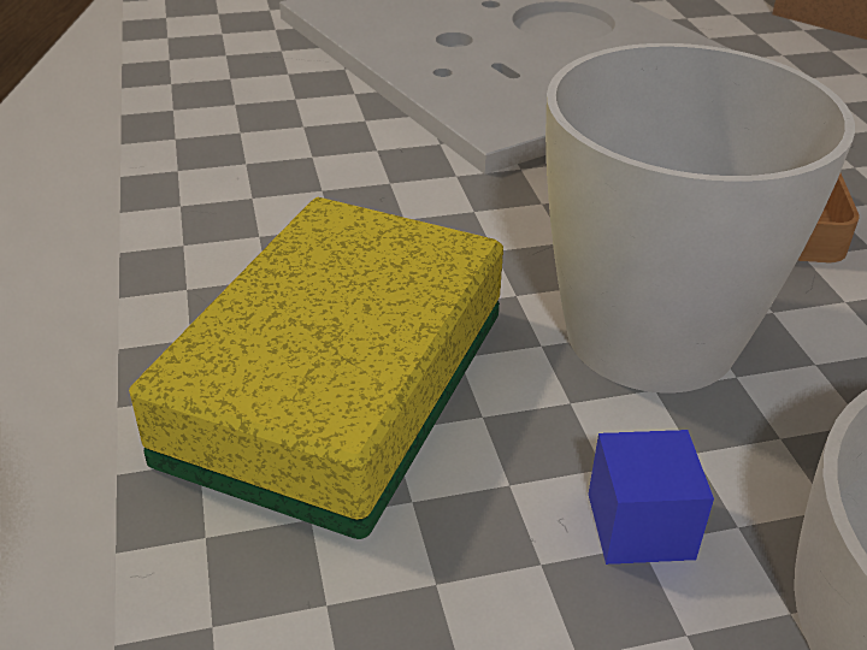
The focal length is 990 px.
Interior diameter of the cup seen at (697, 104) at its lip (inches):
2.7
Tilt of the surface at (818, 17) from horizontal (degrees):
90
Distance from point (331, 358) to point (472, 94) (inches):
7.4
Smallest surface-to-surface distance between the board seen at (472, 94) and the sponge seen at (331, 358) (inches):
2.9
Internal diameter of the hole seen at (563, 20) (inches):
1.8
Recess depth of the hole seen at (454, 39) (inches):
0.2
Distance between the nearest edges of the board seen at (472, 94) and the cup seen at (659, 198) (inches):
2.9
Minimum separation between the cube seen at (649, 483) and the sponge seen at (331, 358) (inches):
1.7
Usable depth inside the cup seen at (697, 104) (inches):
2.6
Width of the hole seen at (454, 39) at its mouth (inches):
0.6
